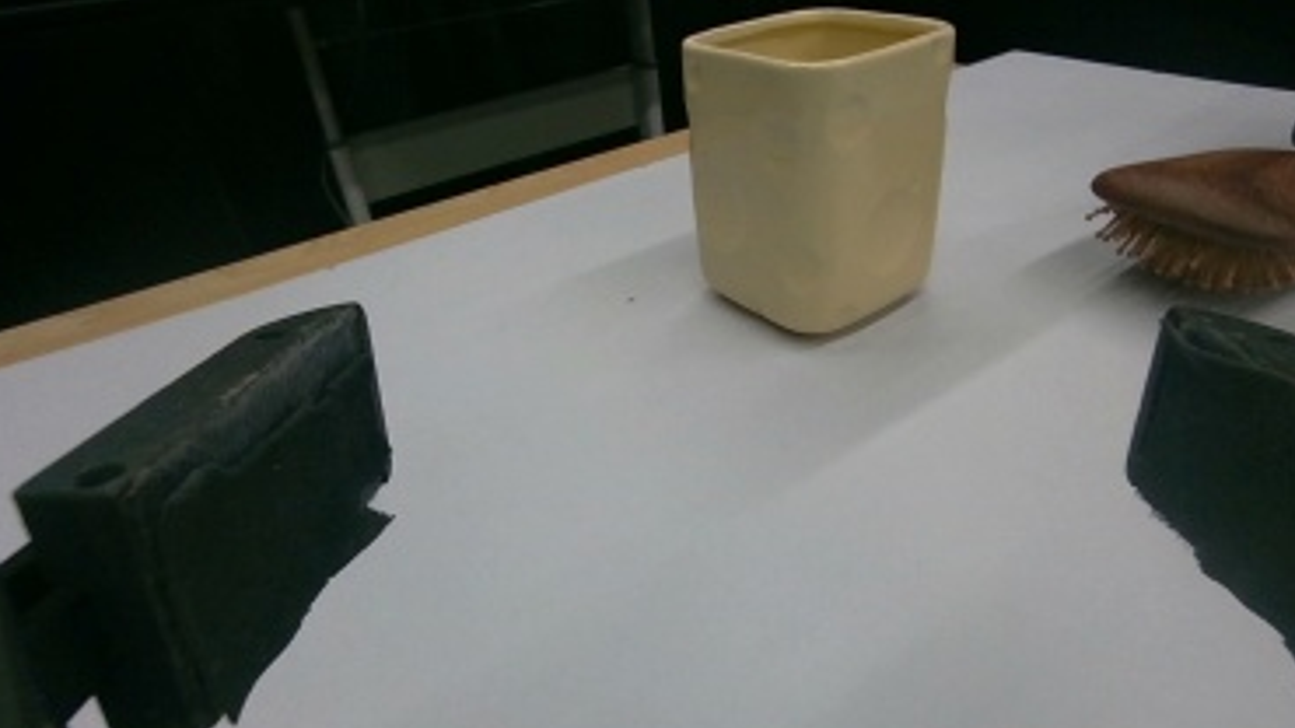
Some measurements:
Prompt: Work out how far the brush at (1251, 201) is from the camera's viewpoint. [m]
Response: 0.294 m

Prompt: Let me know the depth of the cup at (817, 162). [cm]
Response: 26.3 cm

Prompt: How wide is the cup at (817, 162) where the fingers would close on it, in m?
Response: 0.098 m

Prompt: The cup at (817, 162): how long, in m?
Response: 0.140 m

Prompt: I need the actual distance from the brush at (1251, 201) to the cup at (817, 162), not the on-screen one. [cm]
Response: 17.7 cm

